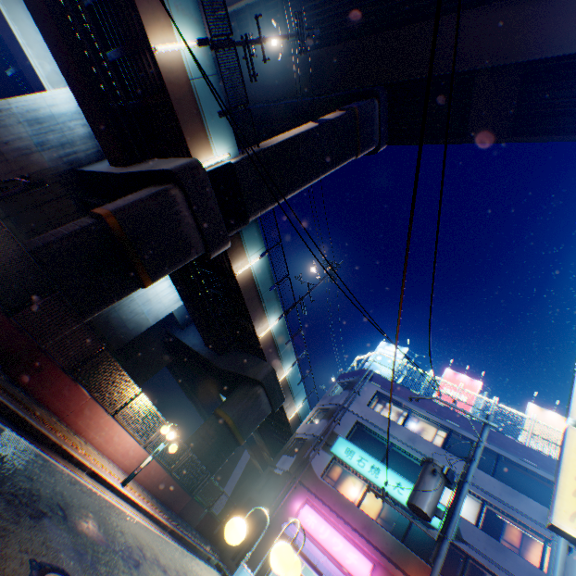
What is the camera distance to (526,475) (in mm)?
17462

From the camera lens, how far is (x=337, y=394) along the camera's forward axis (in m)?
26.1

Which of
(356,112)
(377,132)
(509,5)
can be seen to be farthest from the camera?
(377,132)

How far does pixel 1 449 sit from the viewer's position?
5.65m

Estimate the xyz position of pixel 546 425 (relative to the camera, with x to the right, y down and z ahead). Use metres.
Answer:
(16.72, 8.89, 18.92)

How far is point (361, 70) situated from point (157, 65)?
49.5 feet

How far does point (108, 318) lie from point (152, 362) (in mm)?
7527

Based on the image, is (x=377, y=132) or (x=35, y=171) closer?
(x=35, y=171)

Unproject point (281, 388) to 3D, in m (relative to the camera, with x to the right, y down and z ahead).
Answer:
(-0.50, 7.38, 21.71)

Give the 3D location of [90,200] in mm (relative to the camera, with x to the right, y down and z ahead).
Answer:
(-11064, -4896, 16735)

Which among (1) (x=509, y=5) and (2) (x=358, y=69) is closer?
(1) (x=509, y=5)

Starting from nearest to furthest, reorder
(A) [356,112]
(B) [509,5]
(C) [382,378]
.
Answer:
(B) [509,5] → (A) [356,112] → (C) [382,378]

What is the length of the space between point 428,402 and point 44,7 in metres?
28.8

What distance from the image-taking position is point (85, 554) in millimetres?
5419

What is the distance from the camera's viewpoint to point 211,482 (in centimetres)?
4642

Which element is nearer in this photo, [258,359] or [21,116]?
[21,116]

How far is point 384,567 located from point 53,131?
94.8ft

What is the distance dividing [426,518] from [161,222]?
45.4 ft

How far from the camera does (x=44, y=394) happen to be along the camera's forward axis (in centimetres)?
911

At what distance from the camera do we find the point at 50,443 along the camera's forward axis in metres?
7.75

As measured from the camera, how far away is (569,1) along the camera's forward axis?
13289 millimetres

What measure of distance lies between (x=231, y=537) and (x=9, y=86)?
3228 centimetres

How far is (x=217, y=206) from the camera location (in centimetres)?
1358
